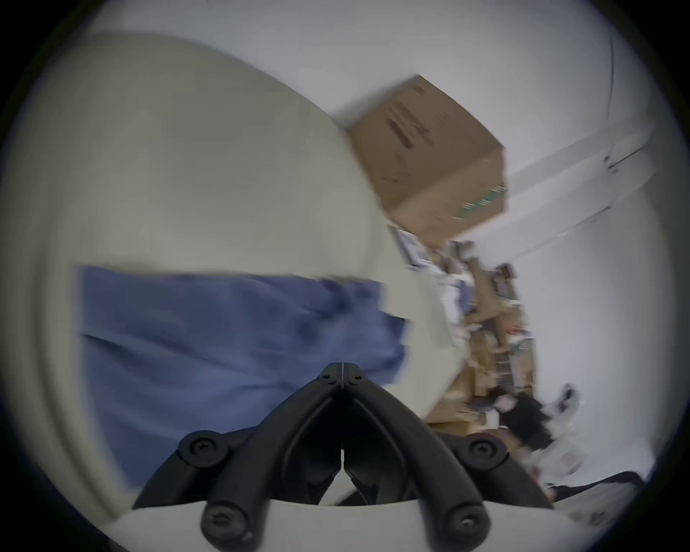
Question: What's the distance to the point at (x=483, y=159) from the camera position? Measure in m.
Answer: It's 0.485 m away.

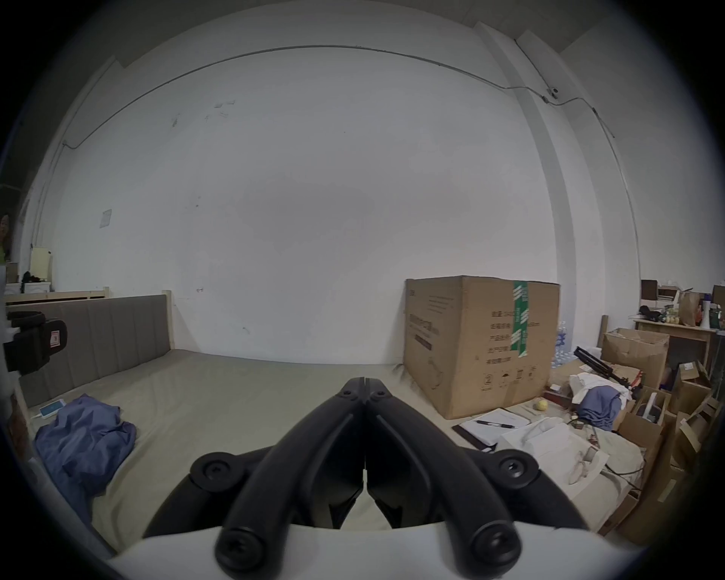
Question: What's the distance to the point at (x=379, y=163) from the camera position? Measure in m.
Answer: It's 1.195 m away.

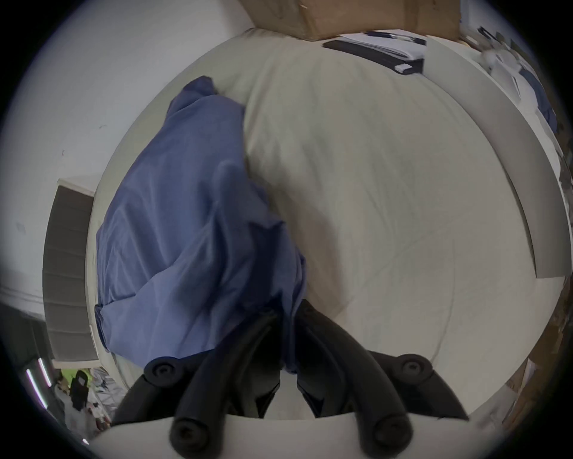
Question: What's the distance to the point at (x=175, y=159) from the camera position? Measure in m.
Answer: It's 0.166 m away.

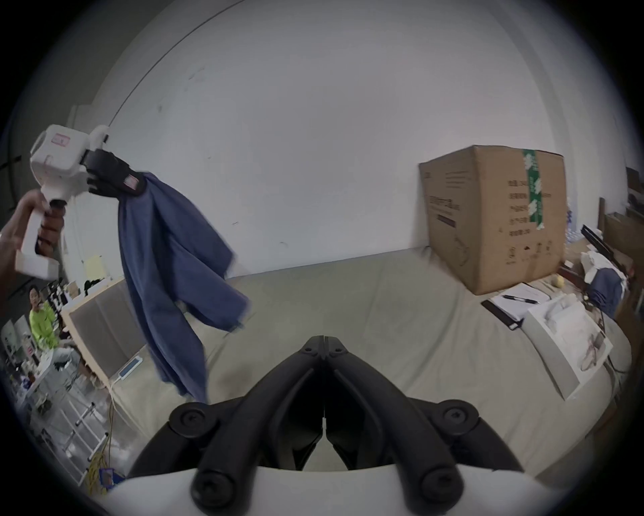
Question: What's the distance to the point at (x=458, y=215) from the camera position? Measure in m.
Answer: It's 0.603 m away.

